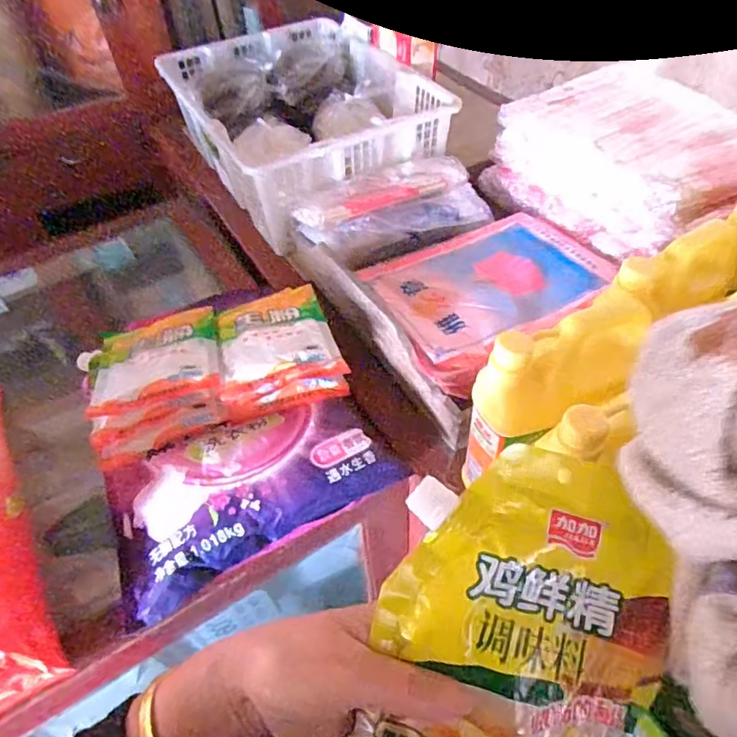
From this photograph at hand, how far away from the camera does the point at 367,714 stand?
0.28 metres

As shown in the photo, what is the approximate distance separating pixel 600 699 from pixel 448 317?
44.1 centimetres

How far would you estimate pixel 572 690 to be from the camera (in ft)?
0.84

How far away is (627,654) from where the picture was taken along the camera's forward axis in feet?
0.86

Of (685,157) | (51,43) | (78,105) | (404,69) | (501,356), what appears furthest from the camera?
(78,105)

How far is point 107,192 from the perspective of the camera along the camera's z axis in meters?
1.61

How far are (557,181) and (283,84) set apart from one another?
0.48 meters

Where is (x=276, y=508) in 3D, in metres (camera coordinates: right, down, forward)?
(-0.087, 0.133, 0.519)

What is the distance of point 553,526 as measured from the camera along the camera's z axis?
0.27m

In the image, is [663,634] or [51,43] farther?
[51,43]

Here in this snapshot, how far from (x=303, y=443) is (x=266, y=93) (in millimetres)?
650

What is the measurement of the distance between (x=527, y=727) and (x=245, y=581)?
0.36 meters

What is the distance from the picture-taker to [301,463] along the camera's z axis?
53.8 cm

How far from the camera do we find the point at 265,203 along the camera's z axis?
779mm

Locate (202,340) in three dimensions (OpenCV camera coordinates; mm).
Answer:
(-188, -31, 622)

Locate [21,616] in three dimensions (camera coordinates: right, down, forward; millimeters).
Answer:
(-289, 207, 458)

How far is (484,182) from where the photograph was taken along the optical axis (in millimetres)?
867

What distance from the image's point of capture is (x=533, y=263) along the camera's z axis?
69.4 cm

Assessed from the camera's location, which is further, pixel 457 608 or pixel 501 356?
pixel 501 356

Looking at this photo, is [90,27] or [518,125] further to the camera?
[90,27]

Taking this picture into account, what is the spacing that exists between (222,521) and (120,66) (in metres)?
1.26

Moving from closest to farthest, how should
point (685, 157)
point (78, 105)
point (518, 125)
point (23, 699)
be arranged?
point (23, 699) → point (685, 157) → point (518, 125) → point (78, 105)

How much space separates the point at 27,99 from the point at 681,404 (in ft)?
5.09
